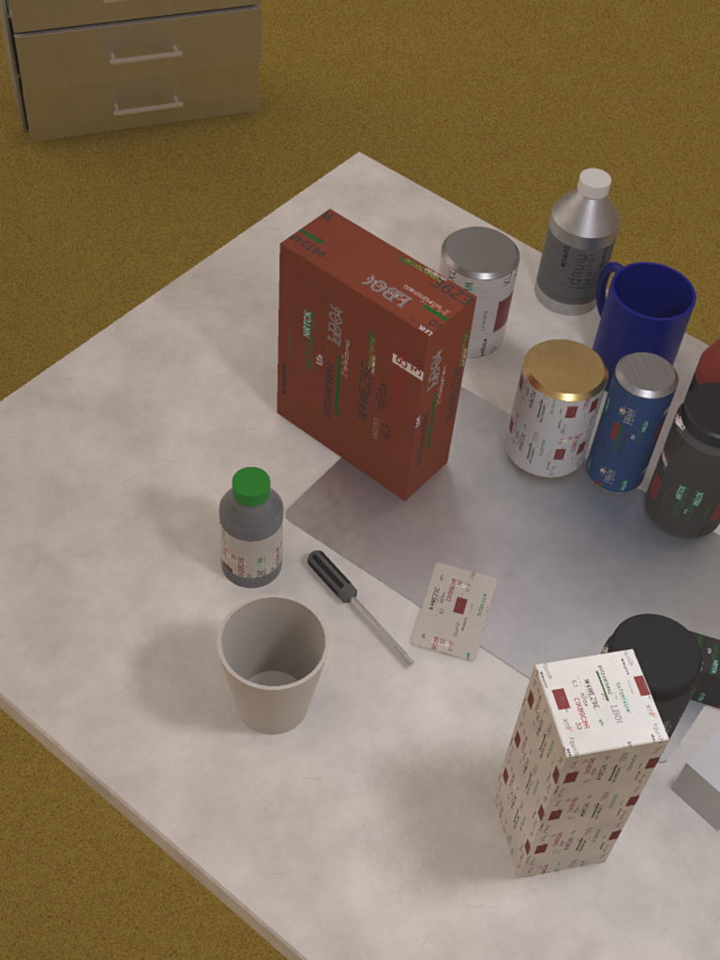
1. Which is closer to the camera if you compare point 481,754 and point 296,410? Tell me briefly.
Closer: point 481,754
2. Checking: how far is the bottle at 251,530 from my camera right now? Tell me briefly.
Maybe 39.8 inches.
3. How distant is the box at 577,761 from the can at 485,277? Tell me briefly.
The distance is about 20.8 inches.
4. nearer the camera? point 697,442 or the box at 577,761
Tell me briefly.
the box at 577,761
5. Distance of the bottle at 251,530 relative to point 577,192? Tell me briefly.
Best guess: 19.0 inches.
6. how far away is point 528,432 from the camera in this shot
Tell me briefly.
Close to 44.4 inches.
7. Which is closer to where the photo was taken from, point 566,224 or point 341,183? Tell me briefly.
Going with point 566,224.
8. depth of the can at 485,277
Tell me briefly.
It's 46.2 inches away.
